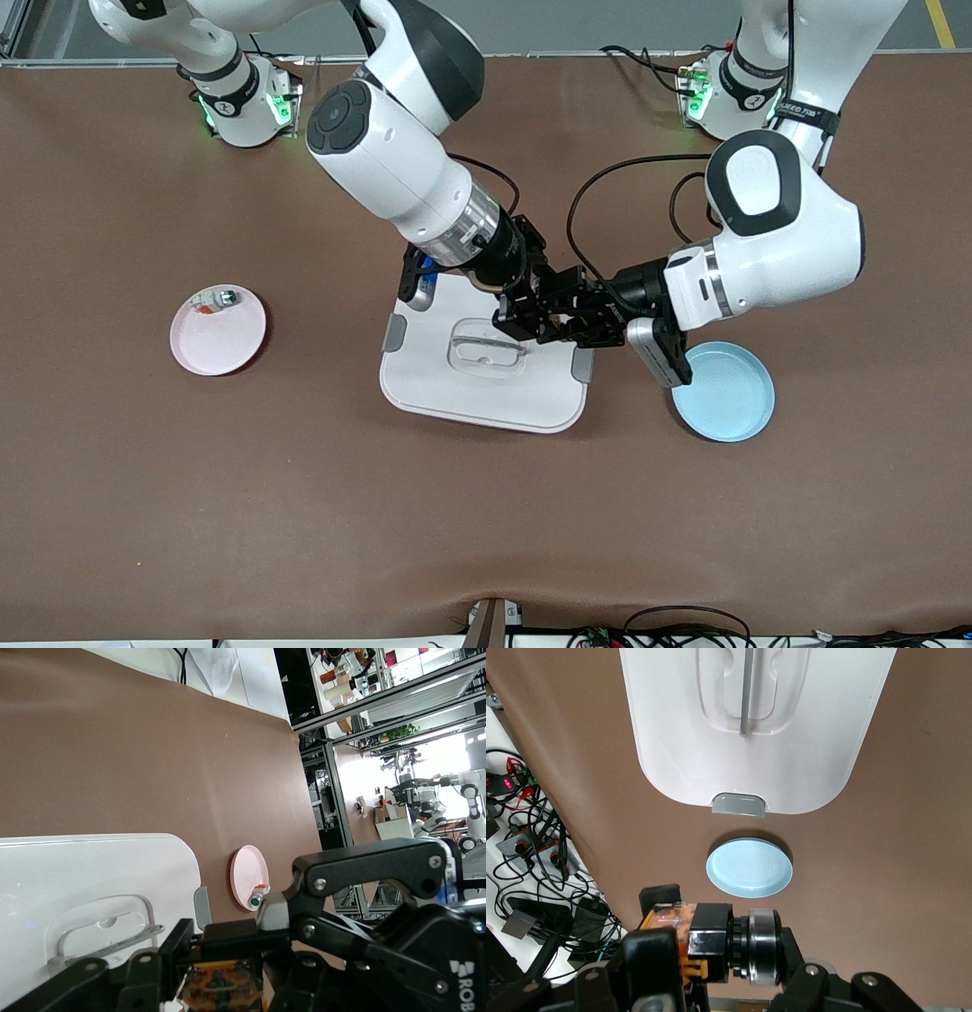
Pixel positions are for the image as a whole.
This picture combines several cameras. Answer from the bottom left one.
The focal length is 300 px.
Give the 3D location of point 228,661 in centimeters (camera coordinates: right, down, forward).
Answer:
(-5.2, -54.1, 92.2)

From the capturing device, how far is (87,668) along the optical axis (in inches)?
20.39

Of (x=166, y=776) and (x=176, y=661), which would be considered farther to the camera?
(x=176, y=661)

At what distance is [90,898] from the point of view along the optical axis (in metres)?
0.308

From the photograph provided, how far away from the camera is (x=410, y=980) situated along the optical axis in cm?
12.0

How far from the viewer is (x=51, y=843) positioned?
0.286 m

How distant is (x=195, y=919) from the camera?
16.82 inches

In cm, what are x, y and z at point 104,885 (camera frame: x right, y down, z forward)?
(-15.5, 5.8, 32.4)

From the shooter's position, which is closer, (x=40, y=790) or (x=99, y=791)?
(x=40, y=790)

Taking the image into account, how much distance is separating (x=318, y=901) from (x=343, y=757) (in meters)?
2.159

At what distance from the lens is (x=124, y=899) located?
34.3 centimetres

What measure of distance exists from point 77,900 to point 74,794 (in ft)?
0.768

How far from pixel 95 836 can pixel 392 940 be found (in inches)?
12.11

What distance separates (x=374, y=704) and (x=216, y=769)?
2.572 ft

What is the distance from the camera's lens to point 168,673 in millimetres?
697

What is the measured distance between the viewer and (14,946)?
0.248 metres

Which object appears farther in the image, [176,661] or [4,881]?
[176,661]
